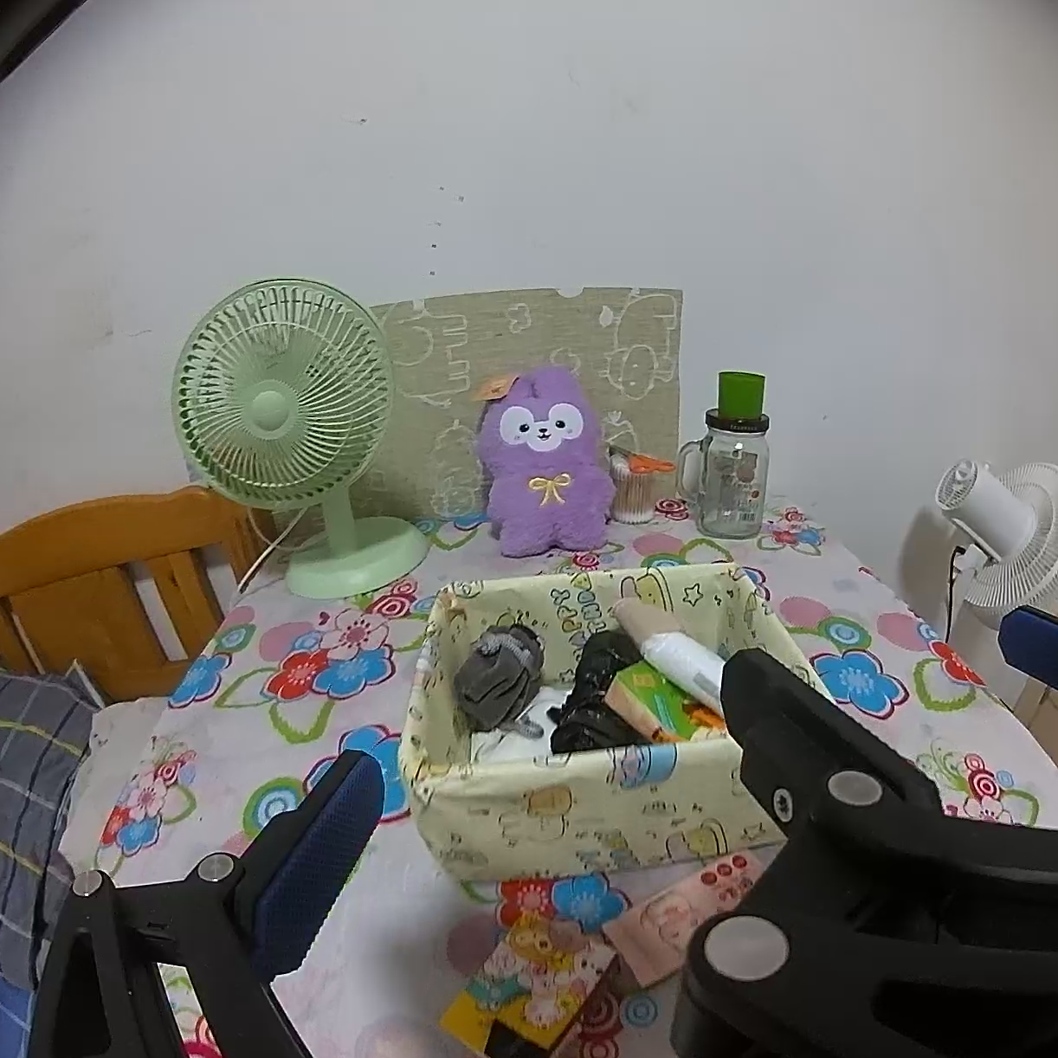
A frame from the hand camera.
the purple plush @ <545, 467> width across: 14.0 cm
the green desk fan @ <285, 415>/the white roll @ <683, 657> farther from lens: the green desk fan
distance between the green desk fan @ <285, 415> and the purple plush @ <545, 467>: 27.1 cm
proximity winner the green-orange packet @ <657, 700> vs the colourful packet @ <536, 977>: the colourful packet
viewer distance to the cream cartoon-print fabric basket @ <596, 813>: 21.9 cm
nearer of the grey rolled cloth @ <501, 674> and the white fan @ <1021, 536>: the grey rolled cloth
